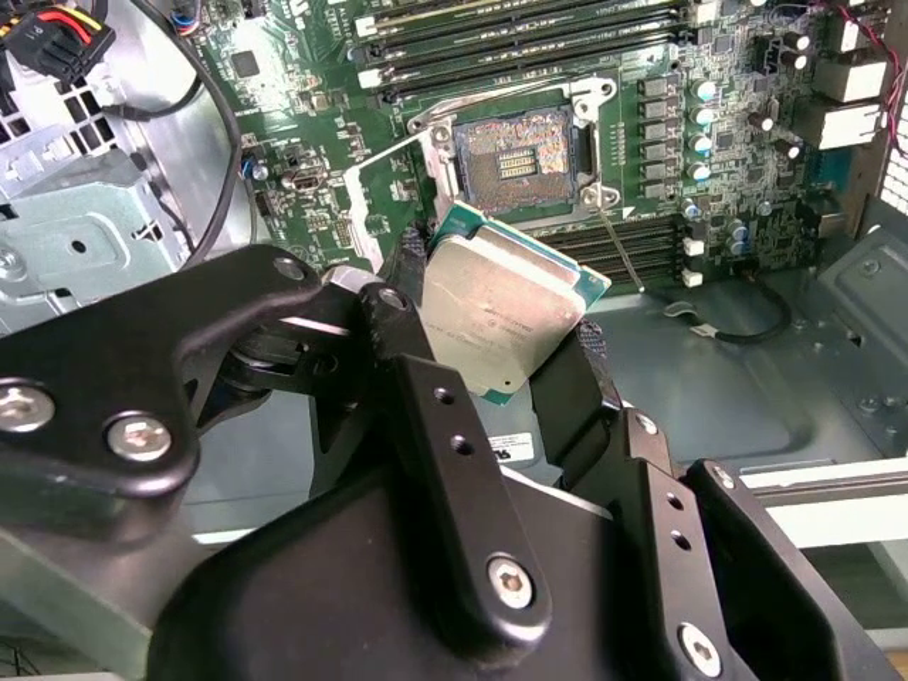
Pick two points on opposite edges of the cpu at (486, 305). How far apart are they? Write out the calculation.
Actual size ≈ 4.1 cm
Edge pixels: (424, 272), (557, 344)
Size in the image = √((557 − 424)² + (344 − 272)²) = 151 px
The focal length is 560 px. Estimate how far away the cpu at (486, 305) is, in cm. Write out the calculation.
Depth = focal length × actual size / size in the image = 560 × 4.1 / 151 = 15.2 cm
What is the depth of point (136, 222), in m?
0.228
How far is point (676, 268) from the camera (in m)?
0.321
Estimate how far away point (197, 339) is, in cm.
8.0
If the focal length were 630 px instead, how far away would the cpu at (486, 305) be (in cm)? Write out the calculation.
Depth = focal length × actual size / size in the image = 630 × 4.1 / 151 = 17.1 cm
